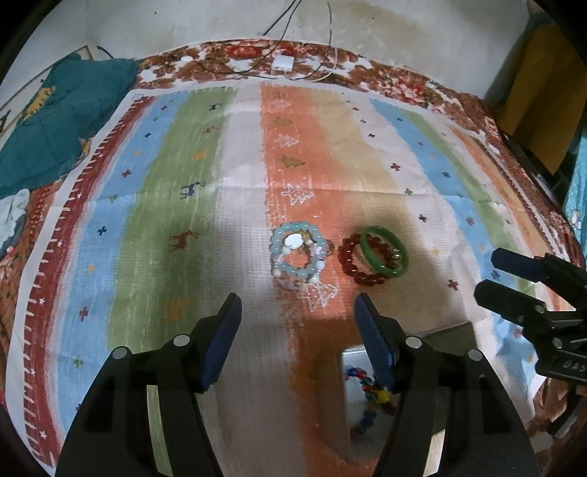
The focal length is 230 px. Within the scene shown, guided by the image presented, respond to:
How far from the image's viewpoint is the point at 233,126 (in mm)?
368

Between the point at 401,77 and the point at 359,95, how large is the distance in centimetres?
37.6

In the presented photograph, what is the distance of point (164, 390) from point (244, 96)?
56.1 centimetres

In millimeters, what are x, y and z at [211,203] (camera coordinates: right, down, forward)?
(-108, -49, 267)

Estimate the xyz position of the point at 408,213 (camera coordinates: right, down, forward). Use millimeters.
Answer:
(170, -44, 315)

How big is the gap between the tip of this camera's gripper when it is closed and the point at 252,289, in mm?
99

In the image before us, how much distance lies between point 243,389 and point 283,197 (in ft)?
0.753

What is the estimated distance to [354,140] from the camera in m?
0.405

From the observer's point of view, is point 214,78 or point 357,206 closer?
point 357,206

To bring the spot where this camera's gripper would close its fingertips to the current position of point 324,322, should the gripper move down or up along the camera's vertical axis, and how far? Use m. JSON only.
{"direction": "down", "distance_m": 0.044}

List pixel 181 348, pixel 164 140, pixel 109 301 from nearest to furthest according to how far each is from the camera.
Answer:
pixel 181 348
pixel 109 301
pixel 164 140

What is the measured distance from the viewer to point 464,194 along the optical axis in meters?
0.382

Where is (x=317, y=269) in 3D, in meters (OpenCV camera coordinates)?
(0.022, 0.030, 0.241)

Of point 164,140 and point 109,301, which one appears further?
point 164,140

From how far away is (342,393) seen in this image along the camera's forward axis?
0.120 meters

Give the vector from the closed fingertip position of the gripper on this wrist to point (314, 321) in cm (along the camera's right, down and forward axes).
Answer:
(1.7, 4.2, 8.1)

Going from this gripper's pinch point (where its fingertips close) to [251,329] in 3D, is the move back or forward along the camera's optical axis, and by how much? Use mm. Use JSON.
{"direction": "forward", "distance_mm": 66}

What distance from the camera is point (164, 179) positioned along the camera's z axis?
278 millimetres

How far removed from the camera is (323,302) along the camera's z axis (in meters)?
0.223

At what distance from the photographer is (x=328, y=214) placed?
289 millimetres

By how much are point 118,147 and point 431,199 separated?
59.9 cm

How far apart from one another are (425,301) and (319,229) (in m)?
0.162

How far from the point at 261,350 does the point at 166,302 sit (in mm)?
107

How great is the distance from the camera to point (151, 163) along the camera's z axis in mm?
294

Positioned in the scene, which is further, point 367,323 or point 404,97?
point 404,97

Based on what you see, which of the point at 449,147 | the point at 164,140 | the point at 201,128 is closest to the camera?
the point at 164,140

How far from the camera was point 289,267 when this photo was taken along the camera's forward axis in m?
0.239
